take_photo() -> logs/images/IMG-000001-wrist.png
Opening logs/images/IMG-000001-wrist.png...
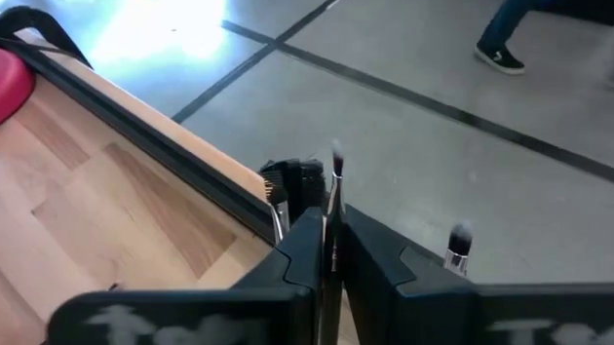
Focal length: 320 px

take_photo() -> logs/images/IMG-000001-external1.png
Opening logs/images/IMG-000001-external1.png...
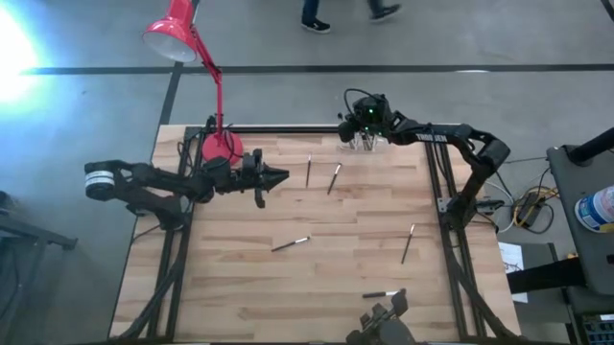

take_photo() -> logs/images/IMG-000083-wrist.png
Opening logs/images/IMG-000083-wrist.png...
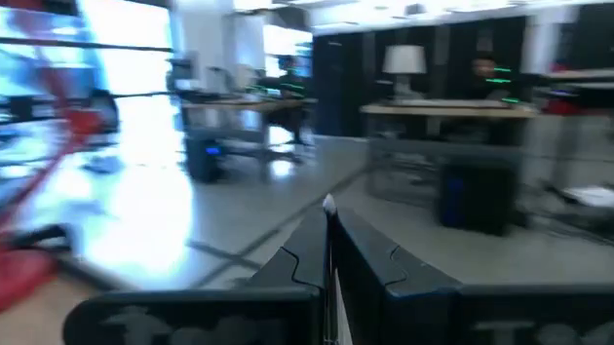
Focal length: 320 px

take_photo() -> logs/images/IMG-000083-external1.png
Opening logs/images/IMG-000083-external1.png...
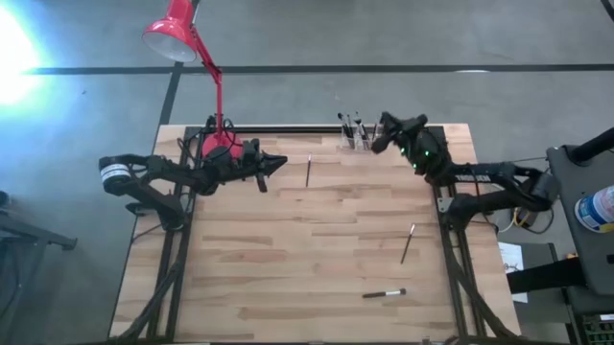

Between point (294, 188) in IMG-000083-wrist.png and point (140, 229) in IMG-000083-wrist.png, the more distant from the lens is point (294, 188) in IMG-000083-wrist.png.
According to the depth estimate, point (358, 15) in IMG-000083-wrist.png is 455 cm from the camera.
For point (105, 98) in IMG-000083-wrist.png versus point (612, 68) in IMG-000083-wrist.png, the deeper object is point (105, 98) in IMG-000083-wrist.png.
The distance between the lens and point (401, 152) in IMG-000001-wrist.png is 133 cm.
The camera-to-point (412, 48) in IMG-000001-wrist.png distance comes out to 173 cm.
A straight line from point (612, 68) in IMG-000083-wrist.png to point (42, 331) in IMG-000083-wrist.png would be 319 cm long.
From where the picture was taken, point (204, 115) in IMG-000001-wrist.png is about 154 cm away.
